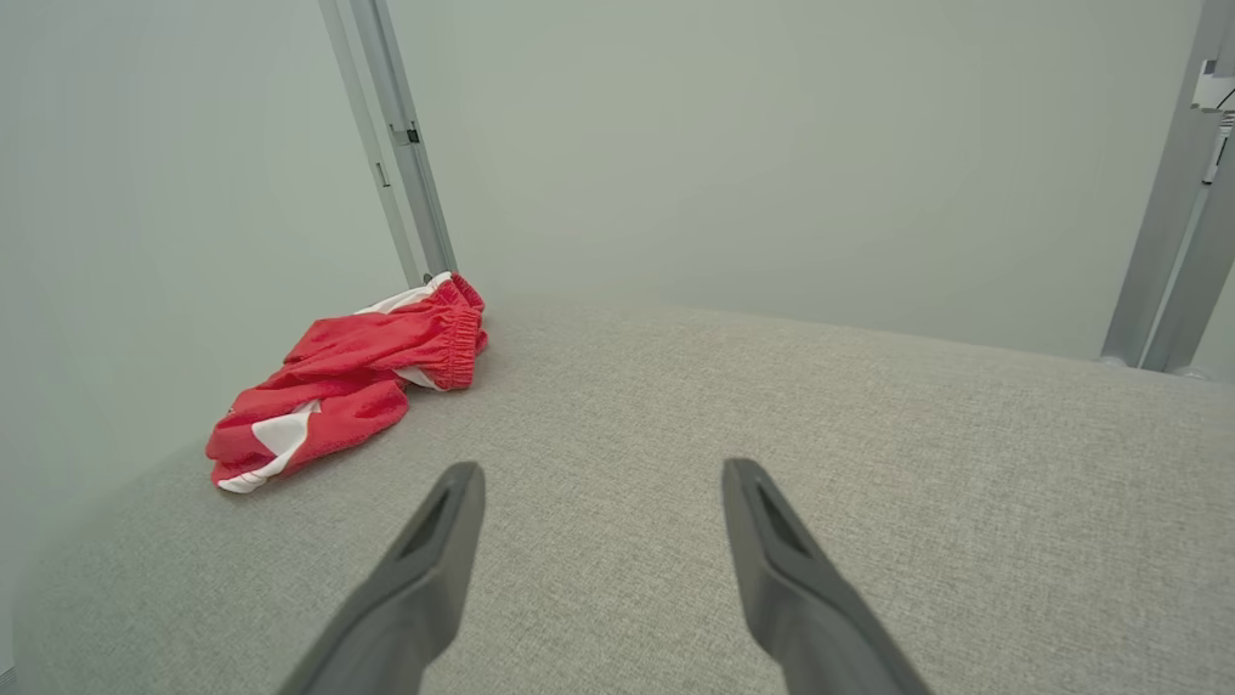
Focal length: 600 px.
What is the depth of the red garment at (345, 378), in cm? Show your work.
Real size ≈ 19.1 cm
Edge pixels: (210, 437), (481, 320)
Size in pixels = sqrt((481 - 210)^2 + (437 - 320)^2) = 295 px
Distance from the camera = focal length * real size / size in pixels = 600 * 19.1 / 295 = 38.8 cm
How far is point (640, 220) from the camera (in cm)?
83.2
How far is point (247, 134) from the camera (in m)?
0.757
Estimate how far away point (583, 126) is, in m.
0.810
